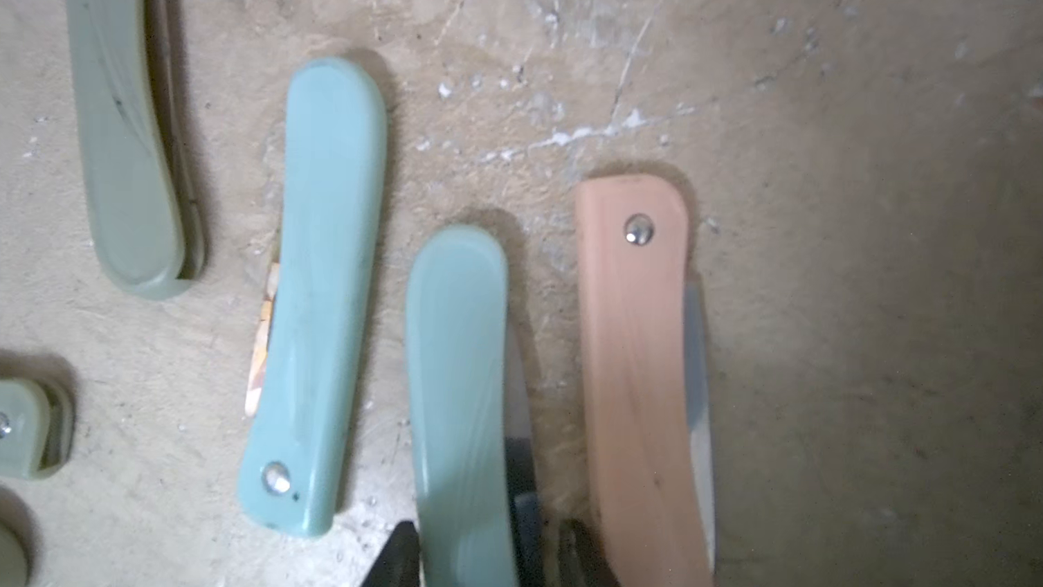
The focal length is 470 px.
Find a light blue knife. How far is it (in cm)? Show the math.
Location: (333, 105)
Edges: (277, 292), (366, 303)
Size in pixels = sqrt((366 - 277)^2 + (303 - 292)^2) = 90 px
Actual size: about 2.0 cm
Distance = focal length * actual size / size in pixels = 470 * 2.0 / 90 = 10.4 cm
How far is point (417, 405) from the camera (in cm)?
9.6
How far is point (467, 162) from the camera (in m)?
0.107
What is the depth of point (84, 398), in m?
0.118
